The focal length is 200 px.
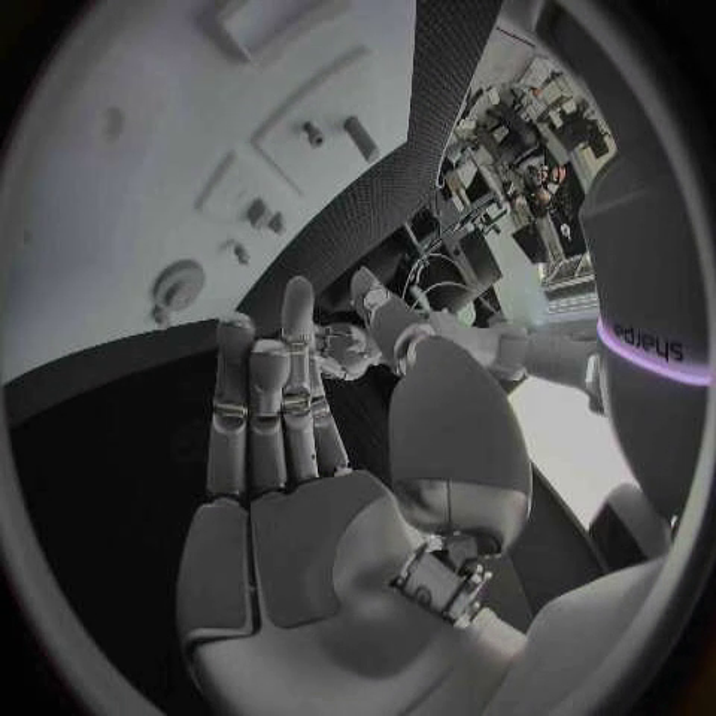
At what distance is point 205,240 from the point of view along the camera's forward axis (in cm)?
15.9

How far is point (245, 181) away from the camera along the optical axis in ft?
0.455

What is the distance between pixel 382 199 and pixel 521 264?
3364 millimetres

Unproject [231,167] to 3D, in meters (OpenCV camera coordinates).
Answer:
(-0.099, -0.124, 0.118)

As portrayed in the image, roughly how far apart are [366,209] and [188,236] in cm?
32.2

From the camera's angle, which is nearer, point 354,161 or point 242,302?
point 354,161

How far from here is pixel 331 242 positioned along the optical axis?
399 mm

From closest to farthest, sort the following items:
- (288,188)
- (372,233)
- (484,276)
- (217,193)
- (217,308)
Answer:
(217,193) < (288,188) < (217,308) < (372,233) < (484,276)

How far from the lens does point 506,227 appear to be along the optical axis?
7.436 ft

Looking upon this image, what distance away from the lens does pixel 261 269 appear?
0.296m

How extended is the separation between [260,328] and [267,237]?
0.348m

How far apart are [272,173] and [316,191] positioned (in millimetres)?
83

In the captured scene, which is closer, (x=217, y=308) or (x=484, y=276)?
(x=217, y=308)

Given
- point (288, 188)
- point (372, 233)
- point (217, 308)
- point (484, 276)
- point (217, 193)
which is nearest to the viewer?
point (217, 193)

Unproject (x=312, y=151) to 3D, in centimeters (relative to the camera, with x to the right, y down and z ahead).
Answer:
(-4.1, -16.4, 15.7)

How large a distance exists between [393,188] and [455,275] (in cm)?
97.5

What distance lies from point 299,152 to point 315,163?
31mm

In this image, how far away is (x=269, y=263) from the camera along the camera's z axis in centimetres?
29.9

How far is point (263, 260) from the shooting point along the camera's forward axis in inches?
10.90

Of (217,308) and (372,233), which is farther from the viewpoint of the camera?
(372,233)

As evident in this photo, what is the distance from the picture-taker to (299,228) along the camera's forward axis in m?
0.273

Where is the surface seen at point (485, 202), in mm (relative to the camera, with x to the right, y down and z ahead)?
(843, -791, 968)

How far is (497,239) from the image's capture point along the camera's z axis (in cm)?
238.3
